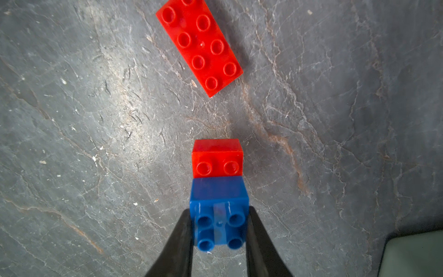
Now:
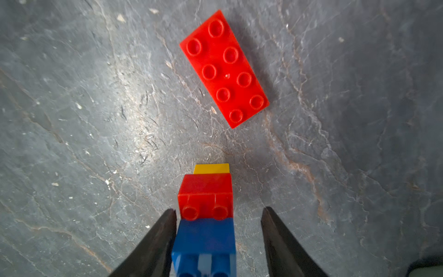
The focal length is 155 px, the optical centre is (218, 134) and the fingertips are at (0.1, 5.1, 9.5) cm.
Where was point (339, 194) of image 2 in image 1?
[317, 165]
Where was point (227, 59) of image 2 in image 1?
[200, 27]
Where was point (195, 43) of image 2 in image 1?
[170, 12]
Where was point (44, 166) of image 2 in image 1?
[31, 143]
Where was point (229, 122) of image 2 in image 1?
[206, 90]
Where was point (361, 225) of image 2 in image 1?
[340, 197]
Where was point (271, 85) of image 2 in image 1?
[247, 58]
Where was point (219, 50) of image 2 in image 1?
[192, 18]
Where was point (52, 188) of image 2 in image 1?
[40, 166]
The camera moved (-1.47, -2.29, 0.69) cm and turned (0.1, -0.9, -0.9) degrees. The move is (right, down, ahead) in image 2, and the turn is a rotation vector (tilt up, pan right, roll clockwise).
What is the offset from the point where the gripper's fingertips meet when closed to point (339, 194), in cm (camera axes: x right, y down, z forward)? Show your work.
Same point in image 1: (317, 165)
Lens distortion: small, but non-square pixels can throw off triangulation
Depth by eye ≈ 15.5 cm
Right of the camera ≈ 12.1 cm
Down from the camera ≈ 5.6 cm
From the fingertips = (right, down, depth) - fingertips = (12.1, 5.6, 15.5) - (0.1, 5.1, 9.5) = (12.0, 0.5, 6.0) cm
Between the fingers? no
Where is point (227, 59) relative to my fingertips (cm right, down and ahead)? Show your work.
Same point in image 1: (200, 27)
Lens distortion: small
Without the rotation = (200, 27) rotated by (-0.1, 0.9, 0.9) degrees = (204, 27)
Shift in y = 27 - 59 = -32 px
Pixels from centre = 27 - 134 = -107 px
Depth = (focal length · move down - pixels from centre · move ahead) / shift = (155 · (-2.29) - (-107) · 0.69) / (-32) = (-354.95 - (-73.83)) / (-32) = -281.12 / (-32) = 8.8 cm
Right of the camera ≈ 0.5 cm
Down from the camera ≈ -3.9 cm
From the fingertips = (right, down, depth) - fingertips = (0.5, -3.9, 8.8) - (0.1, 5.1, 9.5) = (0.4, -9.0, -0.7) cm
Between the fingers? no
